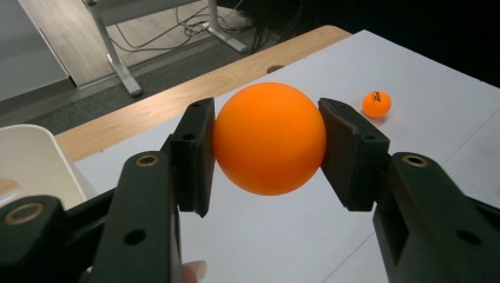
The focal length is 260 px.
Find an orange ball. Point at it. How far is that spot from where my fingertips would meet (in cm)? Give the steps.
Where the fingertips would meet: at (261, 130), depth ≈ 10.8 cm
Orange ball: at (269, 131), depth ≈ 9.1 cm
Forward = object depth - fingertip depth = 9.1 - 10.8 = -1.7 cm
Right of the fingertips ≈ 0.2 cm
Down from the fingertips ≈ 0.1 cm
Total distance = √(forward² + right² + down²) = √((-1.7)² + 0.2² + 0.1²) = 1.7 cm
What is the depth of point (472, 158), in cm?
34.7
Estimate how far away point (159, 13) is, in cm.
232.5
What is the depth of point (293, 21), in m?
1.554
